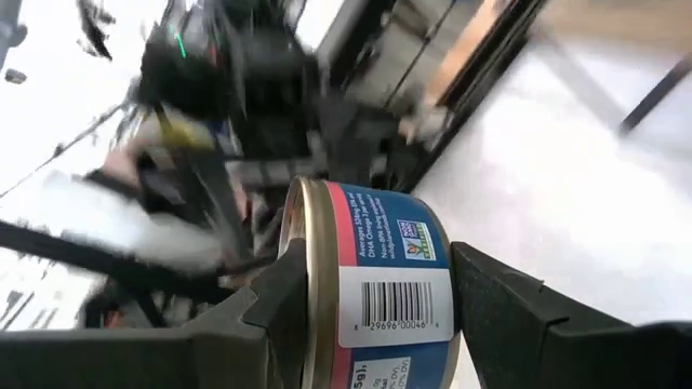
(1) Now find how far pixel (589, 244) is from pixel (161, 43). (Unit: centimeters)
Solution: Straight line: 38.8 centimeters.
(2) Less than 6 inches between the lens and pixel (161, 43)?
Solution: No.
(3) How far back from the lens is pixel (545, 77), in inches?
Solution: 16.4 inches, roughly.
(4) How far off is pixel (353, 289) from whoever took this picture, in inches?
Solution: Looks like 3.3 inches.
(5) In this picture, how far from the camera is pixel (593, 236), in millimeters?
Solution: Depth: 299 millimeters.
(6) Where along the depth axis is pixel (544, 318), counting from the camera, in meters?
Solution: Somewhere near 0.062 meters.
